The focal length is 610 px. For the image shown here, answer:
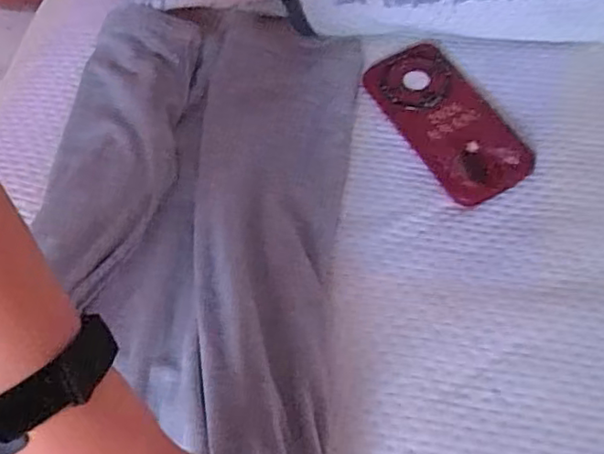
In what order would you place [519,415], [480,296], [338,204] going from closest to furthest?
[519,415] → [480,296] → [338,204]

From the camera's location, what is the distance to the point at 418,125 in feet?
1.819

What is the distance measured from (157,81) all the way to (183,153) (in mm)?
84

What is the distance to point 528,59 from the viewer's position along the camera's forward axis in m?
0.585

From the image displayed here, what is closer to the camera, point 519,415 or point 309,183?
point 519,415

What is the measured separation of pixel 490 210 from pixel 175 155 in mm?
271

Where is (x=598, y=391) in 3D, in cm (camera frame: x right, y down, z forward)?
(20.4, 11.3, 42.3)

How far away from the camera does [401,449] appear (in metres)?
0.412

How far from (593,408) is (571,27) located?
34.5cm

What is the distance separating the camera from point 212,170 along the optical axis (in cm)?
52.2

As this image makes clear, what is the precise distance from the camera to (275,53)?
58.5cm

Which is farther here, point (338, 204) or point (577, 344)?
point (338, 204)

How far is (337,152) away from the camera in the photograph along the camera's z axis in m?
0.550

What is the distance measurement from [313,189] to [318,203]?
14 mm

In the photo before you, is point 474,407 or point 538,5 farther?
point 538,5

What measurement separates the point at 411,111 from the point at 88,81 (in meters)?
0.301

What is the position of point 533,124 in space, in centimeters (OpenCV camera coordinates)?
(20.8, -9.2, 55.2)

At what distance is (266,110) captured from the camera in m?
0.556

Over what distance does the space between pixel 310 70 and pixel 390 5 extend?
0.307 ft

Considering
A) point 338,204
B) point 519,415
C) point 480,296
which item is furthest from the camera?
point 338,204

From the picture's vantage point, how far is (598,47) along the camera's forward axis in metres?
0.573

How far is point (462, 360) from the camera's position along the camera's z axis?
44.4 centimetres

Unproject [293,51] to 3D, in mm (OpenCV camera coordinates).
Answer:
(-8, -168, 588)
